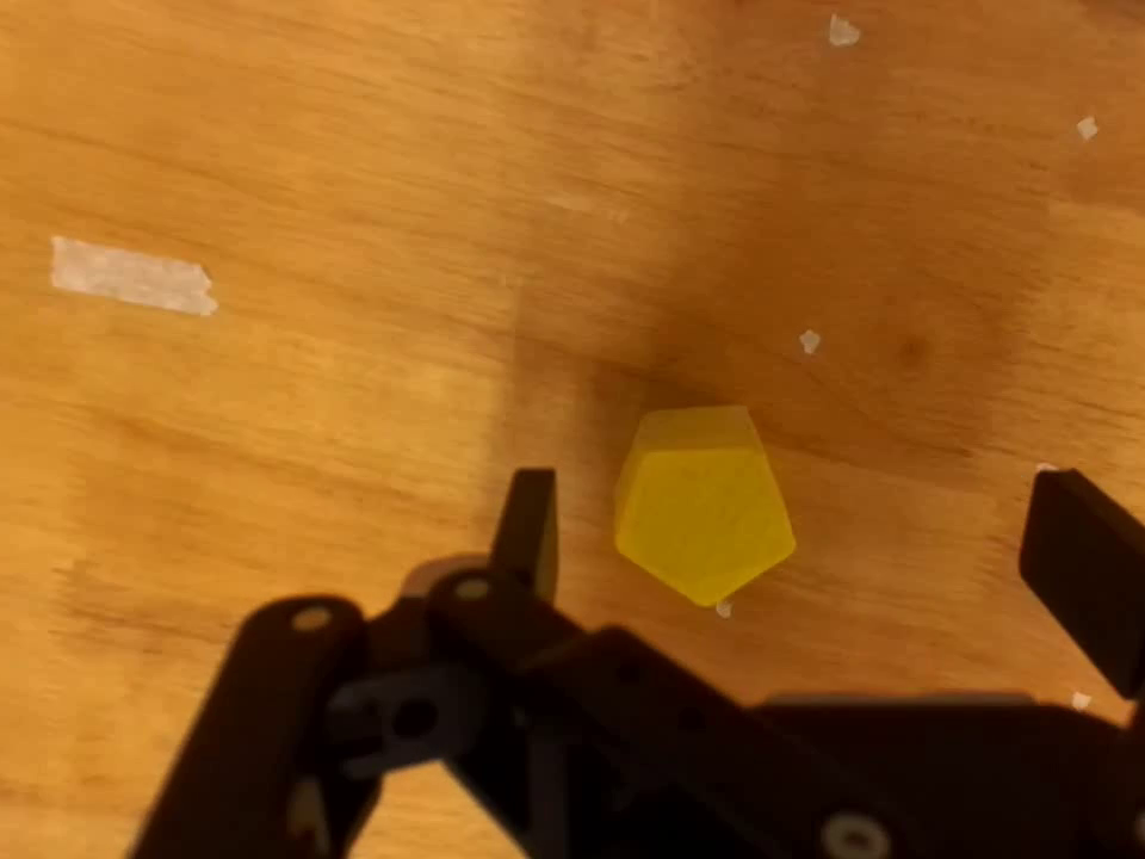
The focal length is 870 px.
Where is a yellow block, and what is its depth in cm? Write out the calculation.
Pixel: (706, 512)
Endpoints: (613, 535), (773, 475)
Size in the image = sqrt((773 - 613)^2 + (535 - 475)^2) = 171 px
Real size: about 3.6 cm
Distance = focal length * real size / size in the image = 870 * 3.6 / 171 = 18.3 cm
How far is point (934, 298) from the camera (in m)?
0.211
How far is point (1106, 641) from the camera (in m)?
0.135
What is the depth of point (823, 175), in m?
0.205
